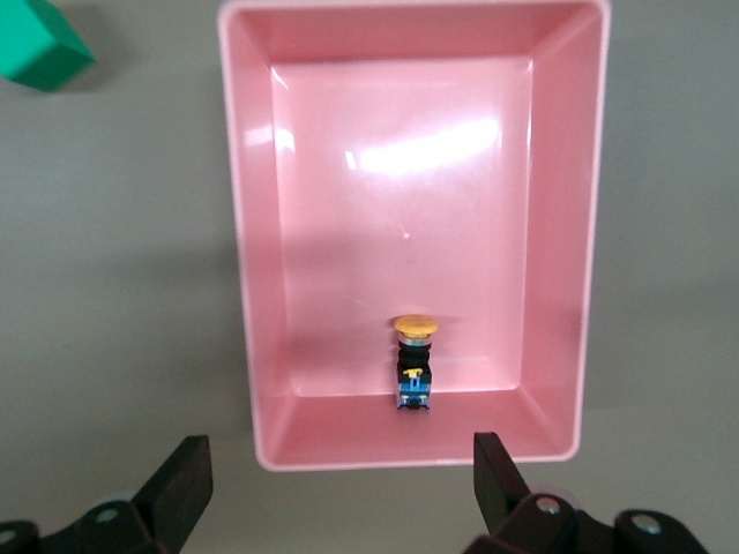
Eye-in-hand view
Input: From the fingertips, how far forward (along the gripper axis) is the button @ x=415, y=364?
Output: About 22.5cm along the axis.
Input: How far do I need to slide sideways to line up with the button @ x=415, y=364?
Output: 5.1cm to the right, roughly.
